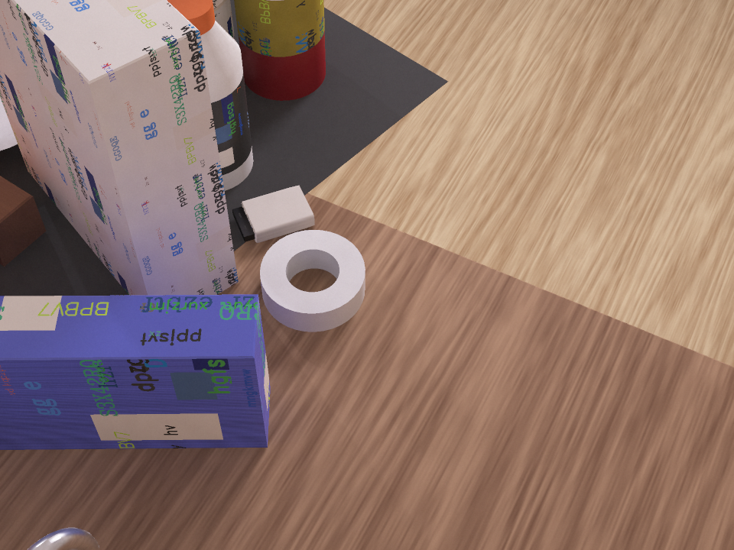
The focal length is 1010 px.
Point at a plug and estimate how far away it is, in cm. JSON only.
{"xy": [274, 215], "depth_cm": 63.8}
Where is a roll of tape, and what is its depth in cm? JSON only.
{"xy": [313, 304], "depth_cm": 58.7}
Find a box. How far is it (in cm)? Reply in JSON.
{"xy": [121, 136], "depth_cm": 47.6}
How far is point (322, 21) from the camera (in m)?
0.687
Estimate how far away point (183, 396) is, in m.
0.506
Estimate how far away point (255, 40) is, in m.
0.677
